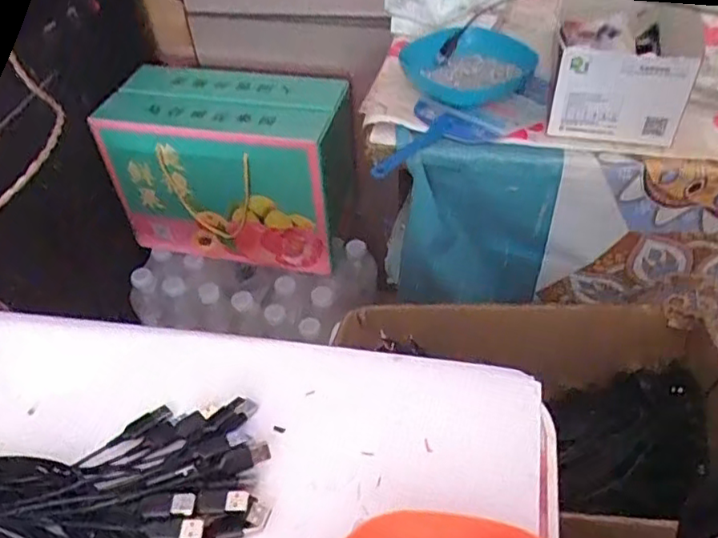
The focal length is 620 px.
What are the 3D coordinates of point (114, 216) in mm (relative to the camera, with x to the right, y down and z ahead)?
(-372, -80, 945)

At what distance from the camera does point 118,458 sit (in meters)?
0.426

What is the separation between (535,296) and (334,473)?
1.497ft

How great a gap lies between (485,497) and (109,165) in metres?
0.701

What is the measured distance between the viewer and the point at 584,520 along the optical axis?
0.555m

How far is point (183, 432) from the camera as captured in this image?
0.433 meters

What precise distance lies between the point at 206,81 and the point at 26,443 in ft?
1.828

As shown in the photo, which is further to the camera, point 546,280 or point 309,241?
point 309,241

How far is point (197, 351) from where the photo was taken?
1.574ft

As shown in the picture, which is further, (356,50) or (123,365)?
(356,50)

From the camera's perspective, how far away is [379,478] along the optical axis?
1.365ft

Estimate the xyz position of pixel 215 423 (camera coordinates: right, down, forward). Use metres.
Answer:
(-0.098, 0.106, 0.427)

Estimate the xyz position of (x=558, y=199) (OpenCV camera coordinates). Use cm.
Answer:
(20.8, -7.2, 64.8)

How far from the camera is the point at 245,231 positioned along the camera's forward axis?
895 millimetres

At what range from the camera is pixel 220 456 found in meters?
0.408

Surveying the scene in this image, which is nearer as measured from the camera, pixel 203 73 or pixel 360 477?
pixel 360 477

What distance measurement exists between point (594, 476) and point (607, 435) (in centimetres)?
5.0

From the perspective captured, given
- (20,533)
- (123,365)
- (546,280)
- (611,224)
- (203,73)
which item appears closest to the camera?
(20,533)

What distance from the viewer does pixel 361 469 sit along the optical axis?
0.420 metres

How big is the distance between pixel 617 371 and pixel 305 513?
1.796 ft

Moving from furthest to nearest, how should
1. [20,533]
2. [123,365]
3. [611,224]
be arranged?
[611,224] > [123,365] > [20,533]

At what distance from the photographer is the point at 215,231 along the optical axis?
2.979ft

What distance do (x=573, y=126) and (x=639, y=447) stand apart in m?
0.364
